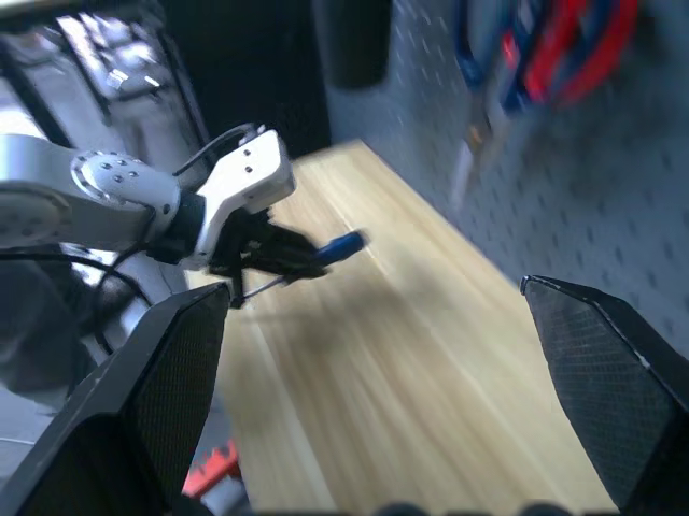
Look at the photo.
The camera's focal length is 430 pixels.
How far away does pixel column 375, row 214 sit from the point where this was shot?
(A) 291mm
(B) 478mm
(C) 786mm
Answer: B
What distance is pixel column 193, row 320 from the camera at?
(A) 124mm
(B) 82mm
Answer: B
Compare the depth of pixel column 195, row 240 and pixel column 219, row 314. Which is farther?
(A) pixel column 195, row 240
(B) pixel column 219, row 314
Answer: A
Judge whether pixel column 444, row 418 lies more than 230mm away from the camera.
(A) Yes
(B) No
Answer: A
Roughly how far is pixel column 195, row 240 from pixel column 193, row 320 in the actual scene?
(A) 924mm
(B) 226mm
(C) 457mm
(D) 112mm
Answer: B
